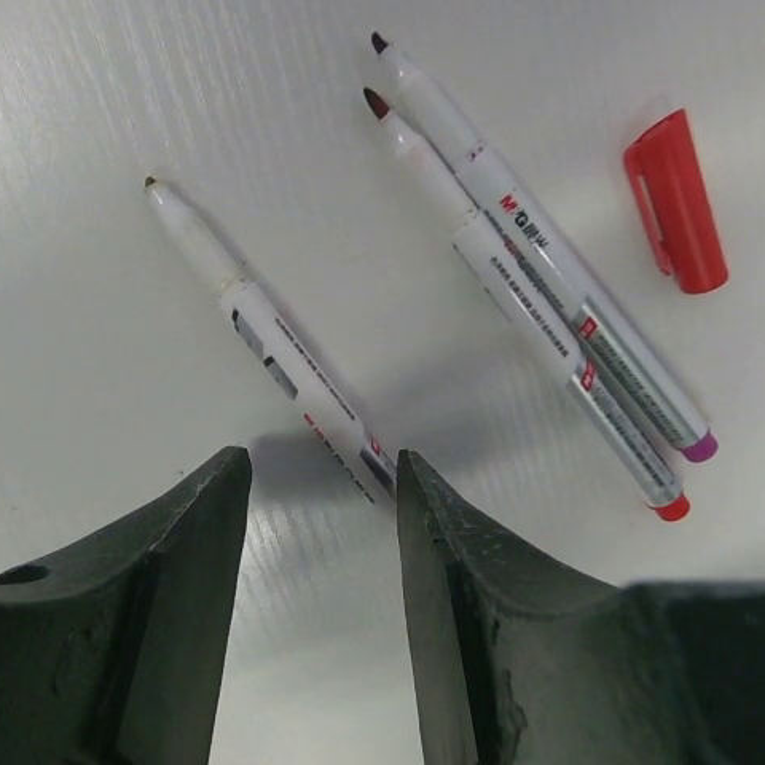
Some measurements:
Operator: If the left half of the photo were blacked out, could you still see the magenta cap at (x=705, y=447)?
A: no B: yes
Robot: B: yes
Operator: If y counts upward from the bottom of the image, does max(y of the red cap at (x=662, y=168), y of the magenta cap at (x=705, y=447)) equal the y of the red cap at (x=662, y=168)?
A: yes B: no
Robot: A: yes
